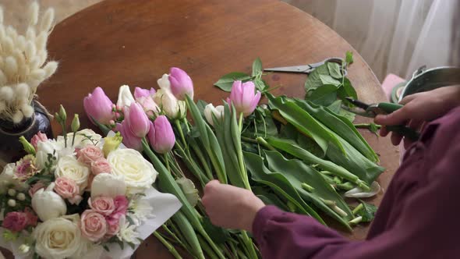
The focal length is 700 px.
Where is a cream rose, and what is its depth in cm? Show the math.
Location: (132, 169)
Edges: (111, 151), (150, 186)
Apparent size = sqrt((150 - 111)^2 + (186 - 151)^2) = 52 px
Real size ≈ 7.8 cm
Depth = focal length * real size / apparent size = 700 * 7.8 / 52 = 105.0 cm
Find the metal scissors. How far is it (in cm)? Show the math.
Location: (307, 66)
Edges: (263, 70), (344, 61)
Apparent size = sqrt((344 - 263)^2 + (70 - 61)^2) = 81 px
Real size ≈ 16.4 cm
Depth = focal length * real size / apparent size = 700 * 16.4 / 81 = 141.7 cm
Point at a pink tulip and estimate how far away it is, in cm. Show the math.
Location: (161, 135)
Edges: (159, 116), (164, 153)
Apparent size = sqrt((164 - 159)^2 + (153 - 116)^2) = 37 px
Real size ≈ 6.4 cm
Depth = focal length * real size / apparent size = 700 * 6.4 / 37 = 121.1 cm
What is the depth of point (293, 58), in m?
1.45
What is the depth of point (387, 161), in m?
1.29
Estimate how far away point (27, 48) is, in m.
1.06
